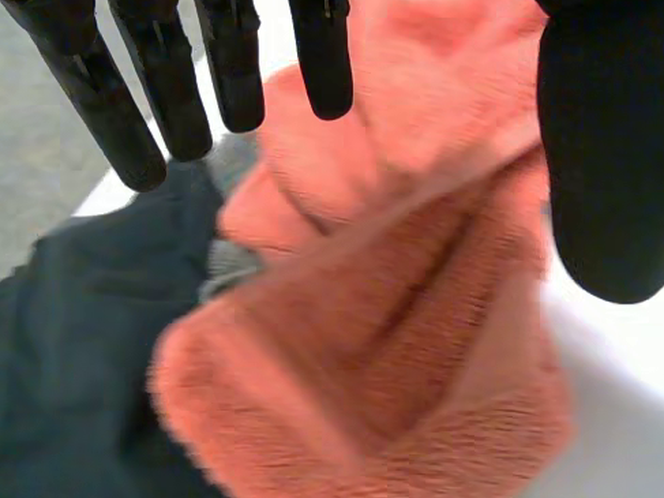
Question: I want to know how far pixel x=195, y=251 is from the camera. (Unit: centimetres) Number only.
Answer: 28.3

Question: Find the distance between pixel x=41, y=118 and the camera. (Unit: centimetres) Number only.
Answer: 55.4

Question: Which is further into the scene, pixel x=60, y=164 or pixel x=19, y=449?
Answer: pixel x=60, y=164

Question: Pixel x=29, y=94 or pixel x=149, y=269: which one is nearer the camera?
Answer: pixel x=149, y=269

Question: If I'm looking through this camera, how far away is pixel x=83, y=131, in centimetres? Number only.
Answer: 57.9

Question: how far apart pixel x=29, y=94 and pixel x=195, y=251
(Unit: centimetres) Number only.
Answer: 38.5

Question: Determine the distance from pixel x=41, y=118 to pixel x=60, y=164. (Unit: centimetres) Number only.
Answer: 5.1

